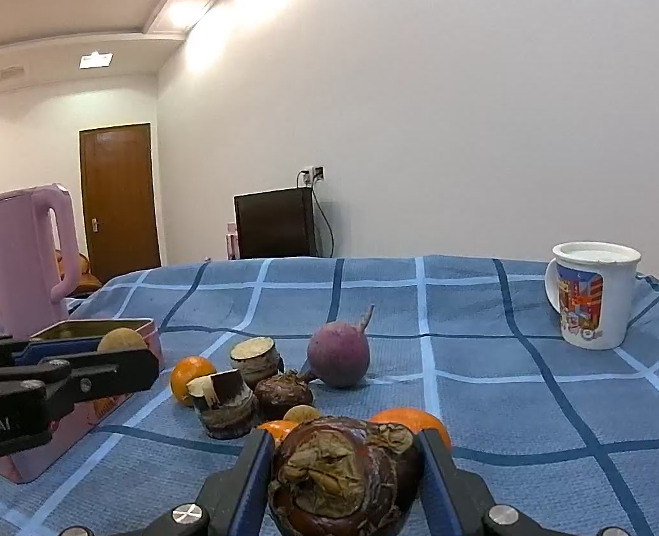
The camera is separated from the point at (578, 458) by seventeen centimetres.
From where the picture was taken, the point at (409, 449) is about ten centimetres away.
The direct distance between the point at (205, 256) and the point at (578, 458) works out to three hundred forty-seven centimetres.
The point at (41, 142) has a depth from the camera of three hundred thirty-eight centimetres.
